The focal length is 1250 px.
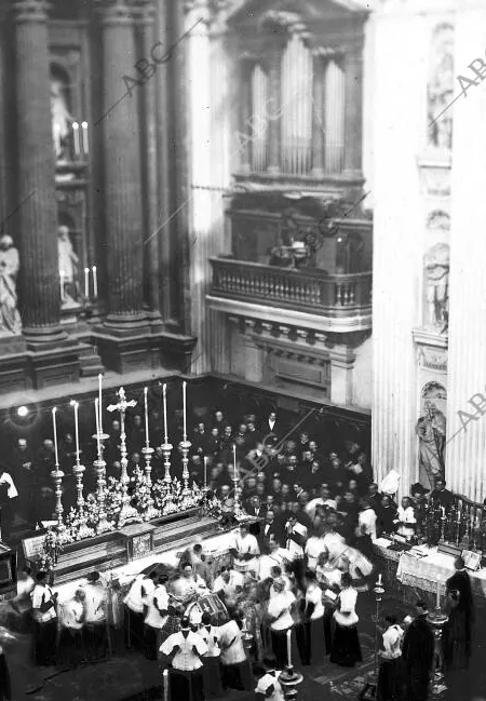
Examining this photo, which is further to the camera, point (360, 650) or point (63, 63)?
point (63, 63)

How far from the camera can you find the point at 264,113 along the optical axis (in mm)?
18215

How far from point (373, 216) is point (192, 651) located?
666 centimetres

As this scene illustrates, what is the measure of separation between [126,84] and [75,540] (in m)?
7.04

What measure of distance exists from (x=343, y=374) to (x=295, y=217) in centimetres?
243

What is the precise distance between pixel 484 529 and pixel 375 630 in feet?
6.25

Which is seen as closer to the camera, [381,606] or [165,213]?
[381,606]

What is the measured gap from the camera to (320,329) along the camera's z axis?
17501 mm

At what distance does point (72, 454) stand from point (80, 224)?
4.10 metres

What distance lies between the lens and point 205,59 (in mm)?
18378

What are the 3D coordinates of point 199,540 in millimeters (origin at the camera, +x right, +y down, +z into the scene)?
(-568, 2465, 16302)

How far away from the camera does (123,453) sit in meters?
16.2

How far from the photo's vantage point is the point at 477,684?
14.1 metres

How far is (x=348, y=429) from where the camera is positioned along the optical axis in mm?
17772

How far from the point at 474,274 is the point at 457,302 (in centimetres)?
45

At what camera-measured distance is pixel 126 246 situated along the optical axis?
61.9ft

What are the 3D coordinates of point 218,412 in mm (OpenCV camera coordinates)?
(-351, 887, 18051)

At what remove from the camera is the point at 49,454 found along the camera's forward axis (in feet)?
57.5

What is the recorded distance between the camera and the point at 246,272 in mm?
18443

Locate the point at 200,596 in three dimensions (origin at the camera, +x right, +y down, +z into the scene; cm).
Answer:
(-48, 275, 1405)

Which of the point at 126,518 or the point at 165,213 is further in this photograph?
the point at 165,213
